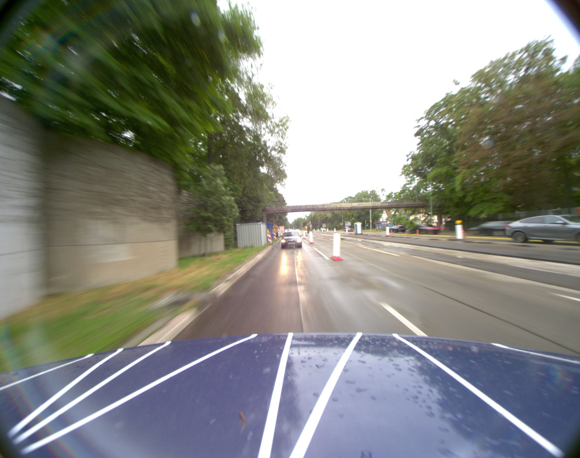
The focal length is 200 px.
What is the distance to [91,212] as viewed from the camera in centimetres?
575

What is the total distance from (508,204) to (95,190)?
1543 inches

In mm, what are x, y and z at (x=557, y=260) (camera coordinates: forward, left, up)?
(7975, -10436, -1141)

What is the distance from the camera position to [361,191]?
7217cm

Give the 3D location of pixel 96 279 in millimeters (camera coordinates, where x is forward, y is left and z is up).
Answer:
(5833, 5578, -1371)

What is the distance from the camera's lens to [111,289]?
604 centimetres

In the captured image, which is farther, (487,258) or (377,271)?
(487,258)

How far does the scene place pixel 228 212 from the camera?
35.8 ft

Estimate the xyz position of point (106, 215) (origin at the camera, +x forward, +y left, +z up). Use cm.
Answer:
(598, 543, 47)

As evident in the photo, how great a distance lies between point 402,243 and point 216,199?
53.0 feet

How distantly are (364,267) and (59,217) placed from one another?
10.3 metres

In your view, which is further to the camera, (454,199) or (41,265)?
(454,199)

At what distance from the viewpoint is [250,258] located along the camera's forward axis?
1128 cm

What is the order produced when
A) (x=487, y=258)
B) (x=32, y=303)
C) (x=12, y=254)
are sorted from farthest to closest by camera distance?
(x=487, y=258) → (x=32, y=303) → (x=12, y=254)

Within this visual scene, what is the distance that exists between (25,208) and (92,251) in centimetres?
169

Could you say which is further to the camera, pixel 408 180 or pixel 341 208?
pixel 408 180

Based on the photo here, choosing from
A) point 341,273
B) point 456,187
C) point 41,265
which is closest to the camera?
point 41,265

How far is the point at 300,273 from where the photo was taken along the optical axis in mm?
8393

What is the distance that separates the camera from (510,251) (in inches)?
433

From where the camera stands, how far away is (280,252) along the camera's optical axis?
14894 millimetres

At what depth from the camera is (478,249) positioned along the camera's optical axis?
12104mm

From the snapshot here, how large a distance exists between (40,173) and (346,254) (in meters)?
13.4

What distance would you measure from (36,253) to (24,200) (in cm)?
145
